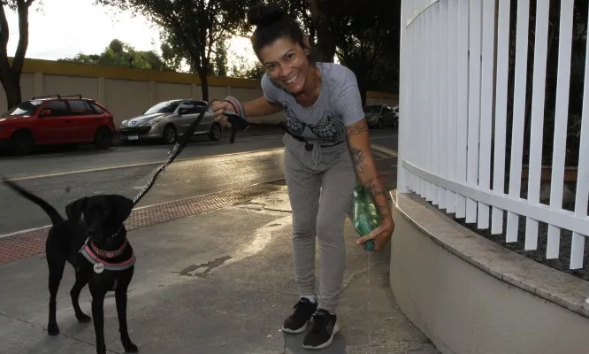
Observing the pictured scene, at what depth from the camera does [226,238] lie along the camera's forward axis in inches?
222

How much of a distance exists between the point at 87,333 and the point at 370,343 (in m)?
1.69

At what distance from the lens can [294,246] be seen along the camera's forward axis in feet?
11.0

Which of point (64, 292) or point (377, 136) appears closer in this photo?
point (64, 292)

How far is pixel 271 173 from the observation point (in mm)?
11030

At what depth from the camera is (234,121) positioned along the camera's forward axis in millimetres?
3117

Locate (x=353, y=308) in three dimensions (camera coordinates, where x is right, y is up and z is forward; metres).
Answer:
(0.39, -0.88, 3.73)

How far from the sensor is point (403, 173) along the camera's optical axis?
4.44m

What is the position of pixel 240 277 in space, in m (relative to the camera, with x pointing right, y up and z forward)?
(-0.43, -0.79, 4.35)

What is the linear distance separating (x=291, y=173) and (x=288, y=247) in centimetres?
208

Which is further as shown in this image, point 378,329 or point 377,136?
point 377,136

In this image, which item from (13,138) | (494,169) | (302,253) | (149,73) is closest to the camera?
(494,169)

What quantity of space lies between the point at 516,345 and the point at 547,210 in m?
0.58

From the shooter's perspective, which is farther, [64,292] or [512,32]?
[512,32]

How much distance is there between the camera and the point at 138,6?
81.8 feet

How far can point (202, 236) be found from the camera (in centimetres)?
570

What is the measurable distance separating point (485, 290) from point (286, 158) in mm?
1365

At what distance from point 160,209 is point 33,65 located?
1800cm

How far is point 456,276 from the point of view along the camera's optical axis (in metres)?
2.81

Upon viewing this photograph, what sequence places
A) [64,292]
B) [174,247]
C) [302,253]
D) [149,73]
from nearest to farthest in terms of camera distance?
[302,253]
[64,292]
[174,247]
[149,73]

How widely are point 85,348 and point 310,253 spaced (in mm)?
1401

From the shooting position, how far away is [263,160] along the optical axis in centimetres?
1300

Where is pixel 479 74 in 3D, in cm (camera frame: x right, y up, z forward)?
(100, 55, 303)
